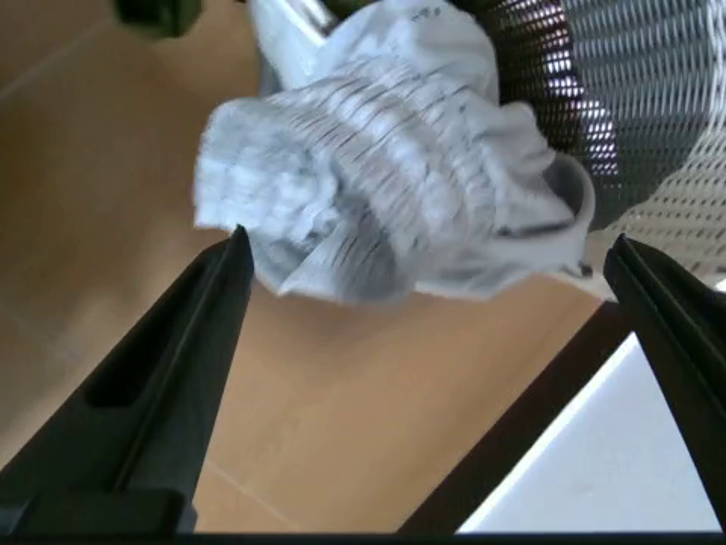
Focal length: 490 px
distance from camera to point <637, 464>?
A: 14.6cm
B: 68.7cm
C: 149.3cm
D: 31.6cm
B
What is the distance between the camera and point <592, 355>?
A: 50.5cm
B: 86.5cm
B
Point <439, 510> is how far from the camera?
A: 13.9cm
B: 25.3cm
C: 46.0cm
D: 83.7cm
D
Along the viewing direction, how far away is point <315, 355>?
A: 71.9cm
B: 40.3cm
A
